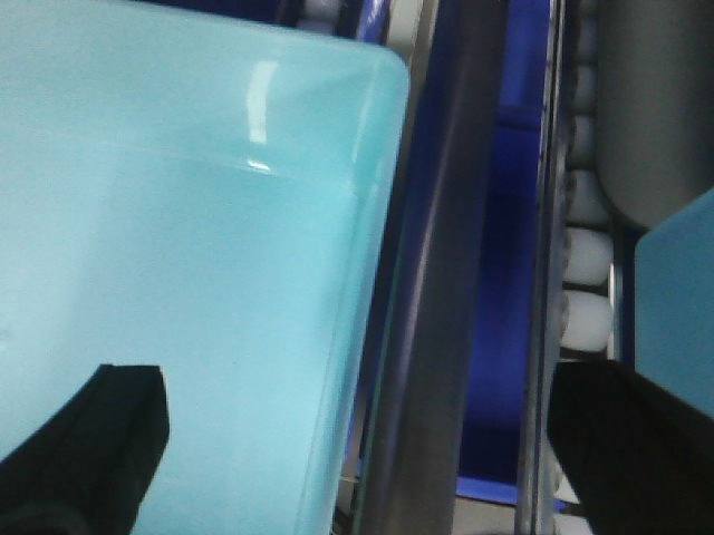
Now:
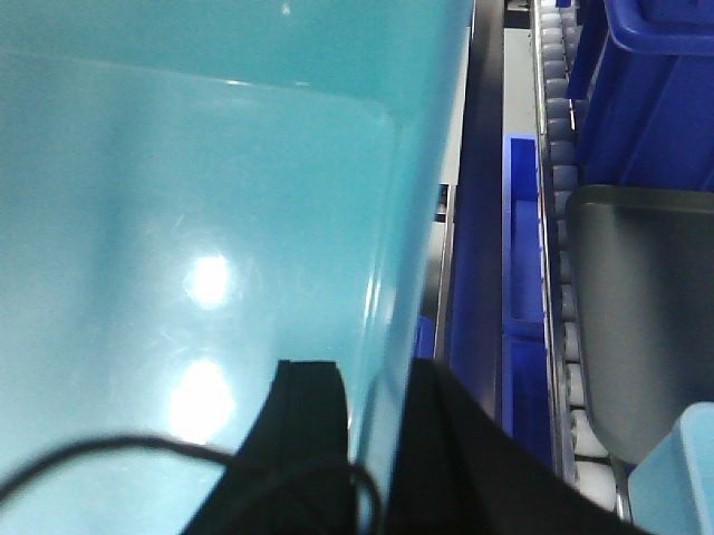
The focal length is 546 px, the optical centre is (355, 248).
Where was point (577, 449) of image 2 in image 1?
[571, 214]
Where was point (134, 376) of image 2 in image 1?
out of view
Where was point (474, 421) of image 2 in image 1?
on the gripper
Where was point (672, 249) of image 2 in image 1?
out of view
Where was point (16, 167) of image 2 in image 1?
out of view
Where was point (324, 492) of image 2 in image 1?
on the gripper
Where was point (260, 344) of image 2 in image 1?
out of view
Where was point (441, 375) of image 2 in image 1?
on the gripper
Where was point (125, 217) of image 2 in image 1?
out of view
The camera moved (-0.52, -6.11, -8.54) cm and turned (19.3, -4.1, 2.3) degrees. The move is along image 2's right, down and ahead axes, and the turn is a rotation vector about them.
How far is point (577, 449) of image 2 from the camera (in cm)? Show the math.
Match in image 1: (571, 214)
Lens distortion: small
Corrected for the turn = (571, 214) rotated by (-19.3, 4.1, -2.3) degrees = (629, 394)
Parallax in y = 394 - 449 = -55 px
Pixels from centre = 394 - 248 = 146 px
Depth = (focal length * move down - pixels from centre * move ahead) / parallax = (546 * (-6.11) - 146 * (-8.54)) / (-55) = (-3336.06 - (-1246.84)) / (-55) = -2089.22 / (-55) = 38.0 cm
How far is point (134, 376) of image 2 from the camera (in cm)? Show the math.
Match in image 1: out of view, so can't triangulate
Depth ≈ 21.1 cm
